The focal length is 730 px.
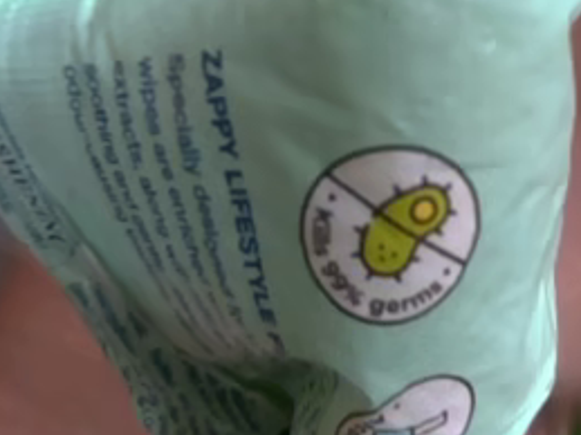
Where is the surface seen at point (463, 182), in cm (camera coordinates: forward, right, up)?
(5.9, 1.4, 0.3)

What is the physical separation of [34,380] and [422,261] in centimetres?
47.4

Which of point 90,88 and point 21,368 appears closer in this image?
point 90,88

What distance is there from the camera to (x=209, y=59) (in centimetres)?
6.0

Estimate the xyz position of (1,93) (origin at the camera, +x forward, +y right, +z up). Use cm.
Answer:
(7.9, -2.9, 1.3)

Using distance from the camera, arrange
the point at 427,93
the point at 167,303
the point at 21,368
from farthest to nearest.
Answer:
the point at 21,368, the point at 167,303, the point at 427,93

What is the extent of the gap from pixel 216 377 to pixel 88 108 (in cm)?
3.7

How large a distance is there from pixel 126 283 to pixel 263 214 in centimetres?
2.9

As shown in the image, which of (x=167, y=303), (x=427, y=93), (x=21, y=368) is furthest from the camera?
(x=21, y=368)

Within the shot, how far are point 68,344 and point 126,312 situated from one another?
0.428 metres

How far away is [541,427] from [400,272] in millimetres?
492

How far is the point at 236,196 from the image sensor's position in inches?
2.57

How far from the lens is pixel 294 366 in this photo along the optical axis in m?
0.074

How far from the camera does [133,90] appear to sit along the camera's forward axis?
6.7 cm

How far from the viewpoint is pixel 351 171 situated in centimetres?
5.9

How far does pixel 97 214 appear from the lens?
0.081m

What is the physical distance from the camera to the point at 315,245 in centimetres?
6.3

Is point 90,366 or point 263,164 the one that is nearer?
point 263,164

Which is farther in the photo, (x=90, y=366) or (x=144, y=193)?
(x=90, y=366)

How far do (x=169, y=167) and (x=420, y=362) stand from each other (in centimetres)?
2.9

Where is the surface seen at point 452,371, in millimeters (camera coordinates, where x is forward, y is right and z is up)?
(66, 15, -14)

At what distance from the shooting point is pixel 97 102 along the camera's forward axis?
0.230 feet

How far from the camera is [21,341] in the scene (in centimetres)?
49.6
